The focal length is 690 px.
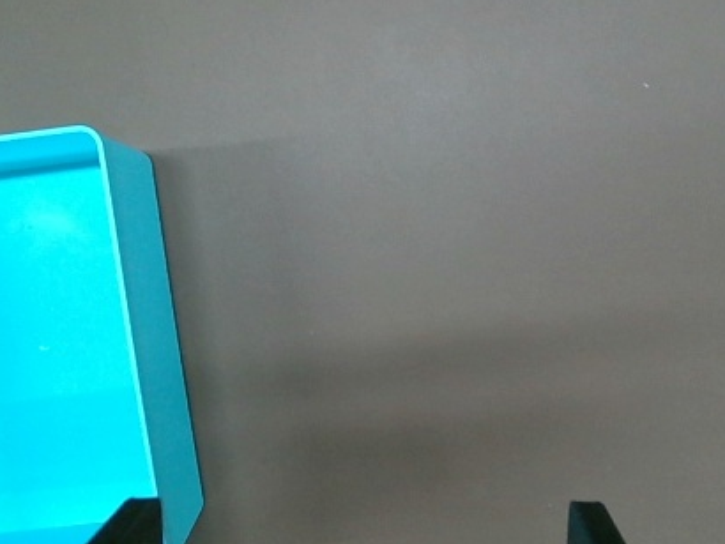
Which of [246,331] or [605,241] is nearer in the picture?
[605,241]

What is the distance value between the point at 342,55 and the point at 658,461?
413 millimetres

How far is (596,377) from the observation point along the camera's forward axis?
0.541 m

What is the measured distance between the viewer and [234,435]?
1.888ft

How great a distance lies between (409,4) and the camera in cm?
52.1

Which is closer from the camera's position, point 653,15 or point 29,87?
point 653,15

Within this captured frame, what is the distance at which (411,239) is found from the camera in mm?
542

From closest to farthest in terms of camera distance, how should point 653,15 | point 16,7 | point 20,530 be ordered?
point 653,15
point 16,7
point 20,530

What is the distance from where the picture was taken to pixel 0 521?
603 mm

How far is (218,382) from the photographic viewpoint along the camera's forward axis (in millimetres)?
571

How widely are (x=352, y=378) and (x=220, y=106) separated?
0.241 m

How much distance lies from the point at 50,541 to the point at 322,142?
1.294ft

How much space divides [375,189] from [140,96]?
0.200 m

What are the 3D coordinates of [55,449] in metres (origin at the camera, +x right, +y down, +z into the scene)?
(-0.255, 0.148, 0.591)

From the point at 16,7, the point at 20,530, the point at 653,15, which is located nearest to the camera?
the point at 653,15

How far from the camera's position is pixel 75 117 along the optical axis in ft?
1.824

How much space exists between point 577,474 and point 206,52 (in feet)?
1.477

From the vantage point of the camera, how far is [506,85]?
521 millimetres

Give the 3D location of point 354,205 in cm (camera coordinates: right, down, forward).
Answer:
(-0.6, -5.2, 54.3)

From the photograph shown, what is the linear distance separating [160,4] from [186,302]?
0.236m

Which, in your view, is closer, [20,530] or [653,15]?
[653,15]

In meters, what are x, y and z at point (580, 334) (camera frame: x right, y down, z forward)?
(0.175, 0.050, 0.538)

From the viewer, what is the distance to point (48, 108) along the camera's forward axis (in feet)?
1.828
